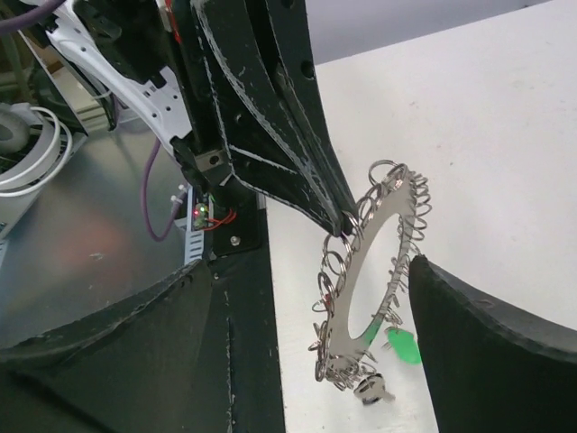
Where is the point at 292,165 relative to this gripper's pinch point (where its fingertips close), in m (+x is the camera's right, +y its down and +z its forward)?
(-0.006, -0.046, 0.056)

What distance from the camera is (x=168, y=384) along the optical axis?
0.105m

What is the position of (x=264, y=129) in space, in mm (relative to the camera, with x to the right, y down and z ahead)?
(-13, -47, 213)

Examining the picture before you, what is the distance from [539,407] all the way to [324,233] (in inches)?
18.28

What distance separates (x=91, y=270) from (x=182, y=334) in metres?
0.557

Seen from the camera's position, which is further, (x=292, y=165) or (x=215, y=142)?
(x=215, y=142)

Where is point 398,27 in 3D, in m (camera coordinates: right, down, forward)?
(0.205, -0.353, 0.714)

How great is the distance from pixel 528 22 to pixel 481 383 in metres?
0.746

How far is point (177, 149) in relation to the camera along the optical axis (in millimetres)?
479

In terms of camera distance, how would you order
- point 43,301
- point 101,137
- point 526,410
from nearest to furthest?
point 526,410 → point 43,301 → point 101,137

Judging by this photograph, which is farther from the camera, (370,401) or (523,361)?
(370,401)

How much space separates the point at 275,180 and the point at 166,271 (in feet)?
1.287

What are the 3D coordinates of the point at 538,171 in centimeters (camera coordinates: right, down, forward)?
(32.7, -5.8, 48.5)

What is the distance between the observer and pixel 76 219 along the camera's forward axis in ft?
2.203

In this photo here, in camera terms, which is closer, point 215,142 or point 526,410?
point 526,410

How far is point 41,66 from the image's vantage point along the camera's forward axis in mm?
681

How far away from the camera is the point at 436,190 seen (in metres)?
0.512

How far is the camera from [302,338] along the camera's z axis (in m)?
0.460

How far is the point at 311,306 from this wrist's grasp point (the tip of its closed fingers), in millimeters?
341

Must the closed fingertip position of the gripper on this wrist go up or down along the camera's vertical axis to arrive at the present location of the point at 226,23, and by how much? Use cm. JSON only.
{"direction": "up", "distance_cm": 10.6}

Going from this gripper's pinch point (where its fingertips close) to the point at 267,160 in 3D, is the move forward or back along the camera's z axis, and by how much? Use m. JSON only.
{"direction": "forward", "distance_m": 0.069}

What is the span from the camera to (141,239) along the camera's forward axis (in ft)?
1.995

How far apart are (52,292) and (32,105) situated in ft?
1.220

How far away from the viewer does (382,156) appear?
565mm

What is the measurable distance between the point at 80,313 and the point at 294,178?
491mm

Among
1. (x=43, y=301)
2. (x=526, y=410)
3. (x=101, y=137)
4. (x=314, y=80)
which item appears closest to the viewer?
(x=526, y=410)

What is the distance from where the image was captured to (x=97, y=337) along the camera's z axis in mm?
77
